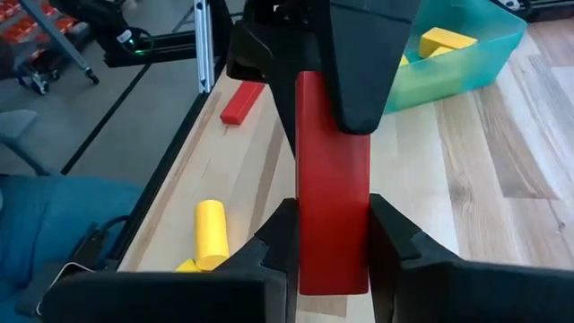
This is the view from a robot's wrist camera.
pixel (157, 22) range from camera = 97.4 in
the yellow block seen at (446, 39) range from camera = 14.0 in
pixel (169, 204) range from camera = 13.2 in
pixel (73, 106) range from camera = 85.4 in
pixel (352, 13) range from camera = 3.3 in
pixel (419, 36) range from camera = 16.7 in
